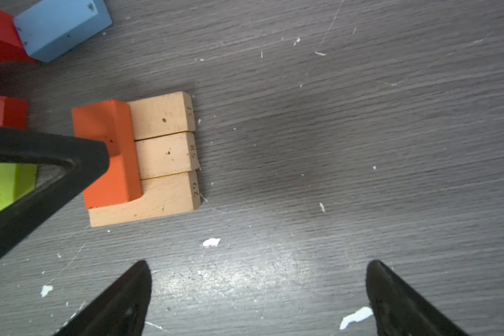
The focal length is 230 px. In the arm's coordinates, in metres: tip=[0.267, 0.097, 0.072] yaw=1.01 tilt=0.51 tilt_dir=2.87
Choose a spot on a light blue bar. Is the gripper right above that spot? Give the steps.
Light blue bar: at (69, 15)
Spot straight below the gripper: (274, 220)
Offset right in the picture ~ -0.140 m
Offset up in the picture ~ 0.133 m
Picture right, in the arm's axes = (cos(yaw), sin(yaw)) = (cos(1.01), sin(1.01)) = (0.532, 0.847)
Picture up, in the arm's axes = (-sin(yaw), cos(yaw)) = (-0.847, 0.532)
Move = offset right * picture right + offset up * picture up = -0.140 * (0.532, 0.847) + 0.133 * (-0.847, 0.532) = (-0.187, -0.048) m
New position = tip + move = (0.267, 0.097) + (-0.187, -0.048) = (0.080, 0.049) m
Distance to move = sqrt((-0.187)**2 + (-0.048)**2) = 0.193 m
Lined up (within 0.02 m)? 0.193 >= 0.02, so no
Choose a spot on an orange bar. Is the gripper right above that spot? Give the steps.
Orange bar: at (101, 120)
Spot straight below the gripper: (274, 220)
Offset right in the picture ~ -0.103 m
Offset up in the picture ~ 0.062 m
Picture right, in the arm's axes = (cos(yaw), sin(yaw)) = (cos(1.01), sin(1.01)) = (0.532, 0.847)
Picture up, in the arm's axes = (-sin(yaw), cos(yaw)) = (-0.847, 0.532)
Move = offset right * picture right + offset up * picture up = -0.103 * (0.532, 0.847) + 0.062 * (-0.847, 0.532) = (-0.107, -0.054) m
New position = tip + move = (0.267, 0.097) + (-0.107, -0.054) = (0.160, 0.043) m
Distance to move = sqrt((-0.107)**2 + (-0.054)**2) = 0.120 m
Lined up (within 0.02 m)? 0.120 >= 0.02, so no
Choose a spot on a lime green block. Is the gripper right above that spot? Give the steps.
Lime green block: at (7, 181)
Spot straight below the gripper: (274, 220)
Offset right in the picture ~ -0.187 m
Offset up in the picture ~ 0.024 m
Picture right, in the arm's axes = (cos(yaw), sin(yaw)) = (cos(1.01), sin(1.01)) = (0.532, 0.847)
Picture up, in the arm's axes = (-sin(yaw), cos(yaw)) = (-0.847, 0.532)
Move = offset right * picture right + offset up * picture up = -0.187 * (0.532, 0.847) + 0.024 * (-0.847, 0.532) = (-0.120, -0.146) m
New position = tip + move = (0.267, 0.097) + (-0.120, -0.146) = (0.147, -0.049) m
Distance to move = sqrt((-0.120)**2 + (-0.146)**2) = 0.189 m
Lined up (within 0.02 m)? 0.189 >= 0.02, so no
